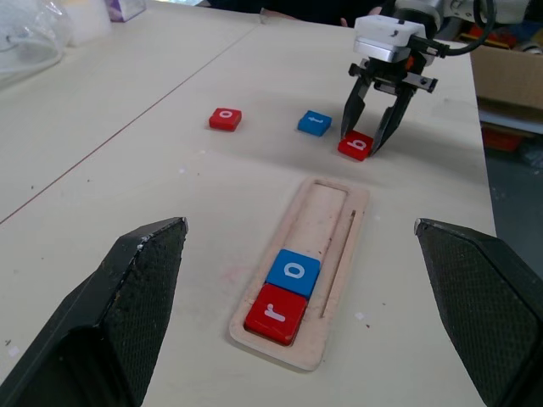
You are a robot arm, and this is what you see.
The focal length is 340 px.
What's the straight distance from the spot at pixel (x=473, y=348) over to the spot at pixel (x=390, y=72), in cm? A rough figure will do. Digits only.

30

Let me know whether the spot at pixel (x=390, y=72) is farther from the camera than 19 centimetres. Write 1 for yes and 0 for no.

1

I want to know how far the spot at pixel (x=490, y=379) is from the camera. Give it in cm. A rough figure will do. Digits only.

7

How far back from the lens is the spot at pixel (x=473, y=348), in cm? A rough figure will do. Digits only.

7

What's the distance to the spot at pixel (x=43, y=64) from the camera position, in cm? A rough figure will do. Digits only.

42

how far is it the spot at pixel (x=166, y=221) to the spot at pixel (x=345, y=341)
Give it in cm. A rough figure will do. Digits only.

15

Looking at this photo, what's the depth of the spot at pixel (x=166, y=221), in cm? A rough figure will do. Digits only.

9

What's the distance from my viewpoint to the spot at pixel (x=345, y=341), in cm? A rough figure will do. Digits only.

20

